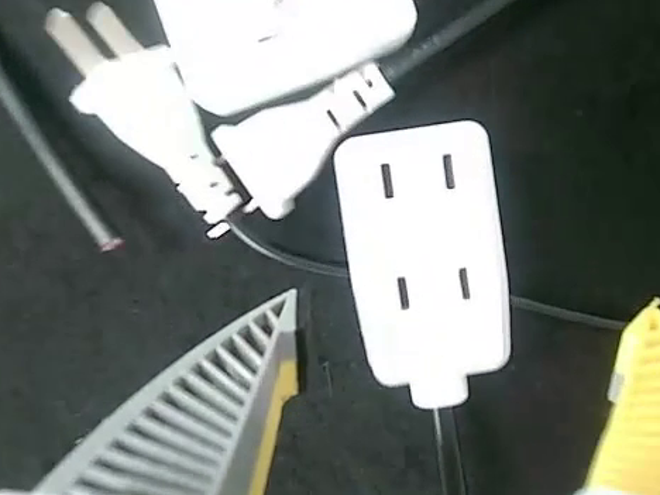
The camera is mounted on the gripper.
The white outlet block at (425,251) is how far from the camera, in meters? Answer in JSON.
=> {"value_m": 0.12}
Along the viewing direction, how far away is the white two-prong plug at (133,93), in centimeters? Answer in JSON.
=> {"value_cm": 14}
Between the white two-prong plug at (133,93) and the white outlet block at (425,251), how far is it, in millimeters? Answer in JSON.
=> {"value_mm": 73}
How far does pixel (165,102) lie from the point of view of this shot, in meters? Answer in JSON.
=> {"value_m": 0.14}
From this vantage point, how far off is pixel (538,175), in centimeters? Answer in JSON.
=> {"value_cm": 15}
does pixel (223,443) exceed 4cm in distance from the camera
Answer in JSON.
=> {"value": true}
